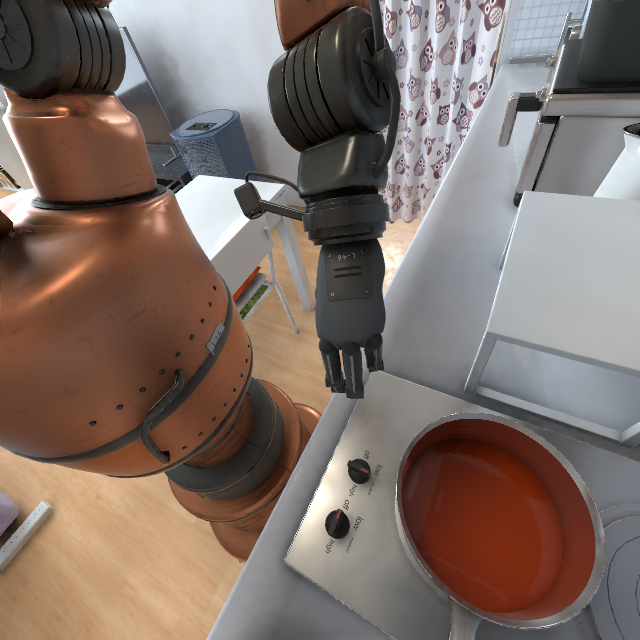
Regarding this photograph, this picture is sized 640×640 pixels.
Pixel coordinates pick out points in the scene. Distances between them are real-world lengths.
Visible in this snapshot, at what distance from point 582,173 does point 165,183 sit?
252.3 centimetres

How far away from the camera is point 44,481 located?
4.791 ft

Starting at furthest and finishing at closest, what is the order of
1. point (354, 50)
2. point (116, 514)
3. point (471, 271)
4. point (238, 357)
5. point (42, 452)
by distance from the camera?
1. point (116, 514)
2. point (471, 271)
3. point (238, 357)
4. point (42, 452)
5. point (354, 50)

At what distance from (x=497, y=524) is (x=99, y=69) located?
0.665m

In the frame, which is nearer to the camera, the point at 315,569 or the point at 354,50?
the point at 354,50

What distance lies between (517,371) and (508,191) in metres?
0.499

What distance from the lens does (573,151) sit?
0.593 metres

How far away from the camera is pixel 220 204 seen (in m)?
1.269

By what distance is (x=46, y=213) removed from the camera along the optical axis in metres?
0.361

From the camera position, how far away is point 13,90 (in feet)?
1.069

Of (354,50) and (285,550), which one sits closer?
(354,50)

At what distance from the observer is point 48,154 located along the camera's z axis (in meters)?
0.342

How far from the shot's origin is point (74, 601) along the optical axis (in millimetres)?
1153

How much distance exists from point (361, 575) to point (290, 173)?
2.261m

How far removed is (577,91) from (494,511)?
0.666m

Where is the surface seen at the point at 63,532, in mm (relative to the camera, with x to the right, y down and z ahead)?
(-1044, 865, 1307)

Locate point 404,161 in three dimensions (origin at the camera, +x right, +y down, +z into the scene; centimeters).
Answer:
(49.1, -92.0, 186.5)

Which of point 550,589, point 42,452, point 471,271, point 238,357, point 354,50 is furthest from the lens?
point 471,271

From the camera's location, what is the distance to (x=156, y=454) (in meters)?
0.414

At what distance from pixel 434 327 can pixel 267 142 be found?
2.006m

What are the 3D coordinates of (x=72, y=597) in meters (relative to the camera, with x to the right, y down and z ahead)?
(-0.895, 1.003, 1.162)

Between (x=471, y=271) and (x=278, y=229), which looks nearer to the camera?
(x=471, y=271)

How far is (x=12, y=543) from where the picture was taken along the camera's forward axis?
1283mm
